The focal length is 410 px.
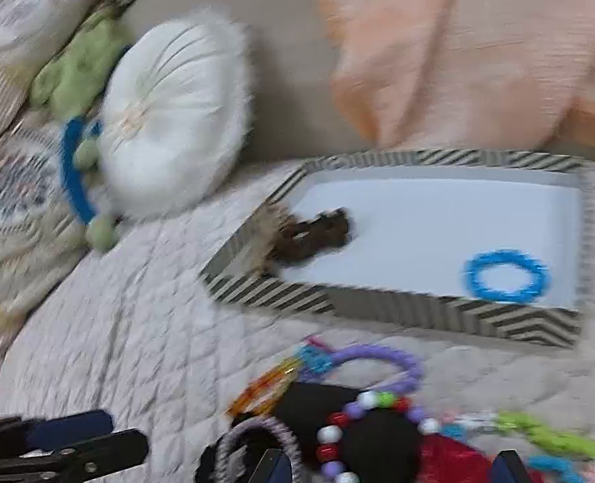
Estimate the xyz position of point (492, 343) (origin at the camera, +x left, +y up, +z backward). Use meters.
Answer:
(-0.127, -0.063, -0.239)

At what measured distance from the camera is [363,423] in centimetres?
18.5

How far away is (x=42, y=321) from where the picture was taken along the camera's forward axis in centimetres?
60.8

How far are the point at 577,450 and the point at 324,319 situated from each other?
0.691 feet

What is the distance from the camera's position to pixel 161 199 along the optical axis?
65.8 cm

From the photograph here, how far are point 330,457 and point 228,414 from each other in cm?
11.5

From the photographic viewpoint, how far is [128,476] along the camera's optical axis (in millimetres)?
263

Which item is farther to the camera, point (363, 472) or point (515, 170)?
point (515, 170)

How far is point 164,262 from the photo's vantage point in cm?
53.9

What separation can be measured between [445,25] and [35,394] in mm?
681

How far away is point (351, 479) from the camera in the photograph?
16.6 centimetres

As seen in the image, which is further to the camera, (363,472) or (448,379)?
(448,379)

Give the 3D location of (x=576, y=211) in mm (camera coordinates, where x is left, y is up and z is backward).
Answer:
(-248, 43, -315)

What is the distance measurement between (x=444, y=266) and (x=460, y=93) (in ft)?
0.861

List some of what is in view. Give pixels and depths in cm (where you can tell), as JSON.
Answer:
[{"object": "blue bead bracelet", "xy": [507, 276]}, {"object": "striped tray", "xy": [447, 313], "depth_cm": 24.8}, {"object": "green plush toy", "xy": [75, 64]}, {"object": "multicolour bead bracelet", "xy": [374, 458]}, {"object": "brown scrunchie", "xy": [314, 233], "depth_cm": 39.4}, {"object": "round white cushion", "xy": [175, 117], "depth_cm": 61.1}]

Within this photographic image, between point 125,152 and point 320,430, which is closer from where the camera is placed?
point 320,430

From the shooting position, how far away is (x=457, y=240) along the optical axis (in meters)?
0.338

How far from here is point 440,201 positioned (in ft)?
1.308
